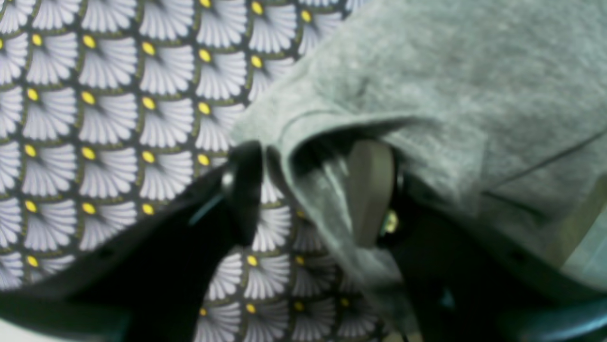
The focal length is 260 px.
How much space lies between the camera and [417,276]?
0.083 m

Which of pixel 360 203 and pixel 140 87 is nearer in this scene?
pixel 360 203

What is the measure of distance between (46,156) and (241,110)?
0.312ft

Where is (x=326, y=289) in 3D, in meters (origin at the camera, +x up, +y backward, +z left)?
(-0.066, -0.147, -0.010)

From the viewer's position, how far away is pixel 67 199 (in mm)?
125

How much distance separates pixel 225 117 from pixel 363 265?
0.102 metres

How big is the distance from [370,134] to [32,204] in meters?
0.167

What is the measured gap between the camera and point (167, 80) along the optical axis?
13.0 centimetres

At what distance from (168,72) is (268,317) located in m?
0.141

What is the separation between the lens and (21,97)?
119 millimetres

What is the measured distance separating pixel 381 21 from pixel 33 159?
180 millimetres

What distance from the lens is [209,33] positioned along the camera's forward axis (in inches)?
5.20

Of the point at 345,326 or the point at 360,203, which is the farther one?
the point at 345,326

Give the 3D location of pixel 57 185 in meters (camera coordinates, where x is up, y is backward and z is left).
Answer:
(-0.006, -0.124, 0.122)

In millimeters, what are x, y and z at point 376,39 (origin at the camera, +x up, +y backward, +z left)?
(63, -121, -32)

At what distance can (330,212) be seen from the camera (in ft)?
0.397

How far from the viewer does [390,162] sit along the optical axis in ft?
0.274

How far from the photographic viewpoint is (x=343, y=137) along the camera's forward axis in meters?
0.122

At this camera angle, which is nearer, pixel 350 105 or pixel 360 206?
pixel 360 206

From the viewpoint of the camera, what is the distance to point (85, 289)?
0.047m

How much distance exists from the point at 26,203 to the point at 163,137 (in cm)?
7.0
